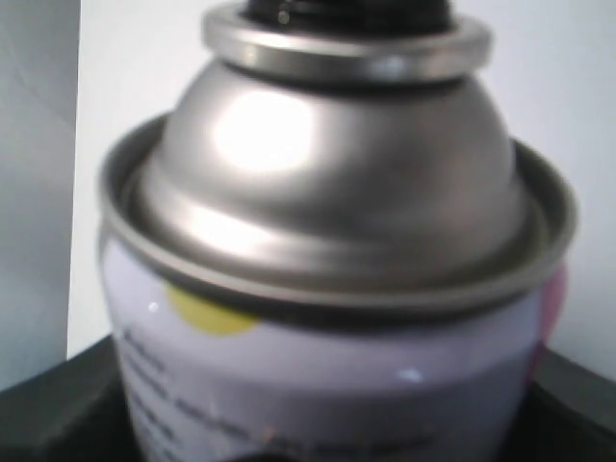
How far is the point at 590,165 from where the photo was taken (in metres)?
0.118

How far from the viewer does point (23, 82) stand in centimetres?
44.0

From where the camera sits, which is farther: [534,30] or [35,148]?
[35,148]

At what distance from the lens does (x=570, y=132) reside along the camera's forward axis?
0.121 metres

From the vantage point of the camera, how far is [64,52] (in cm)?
44.8

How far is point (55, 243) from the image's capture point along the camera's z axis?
0.496 meters

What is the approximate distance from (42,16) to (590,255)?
477mm

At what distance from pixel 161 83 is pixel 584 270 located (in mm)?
234

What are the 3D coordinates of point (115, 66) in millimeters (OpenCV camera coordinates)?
(-126, -94, 316)

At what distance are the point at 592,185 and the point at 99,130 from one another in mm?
319

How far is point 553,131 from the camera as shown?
12.4 cm

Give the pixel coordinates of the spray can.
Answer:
(327, 319)

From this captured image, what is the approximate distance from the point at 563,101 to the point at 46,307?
53.3 cm

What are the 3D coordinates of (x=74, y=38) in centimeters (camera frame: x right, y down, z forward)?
(-21.7, -16.0, 44.8)

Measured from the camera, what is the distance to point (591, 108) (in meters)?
0.117

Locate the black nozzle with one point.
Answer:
[346, 11]

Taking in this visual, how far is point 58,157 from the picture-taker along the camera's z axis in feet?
1.558

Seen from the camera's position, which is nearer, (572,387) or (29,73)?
(572,387)
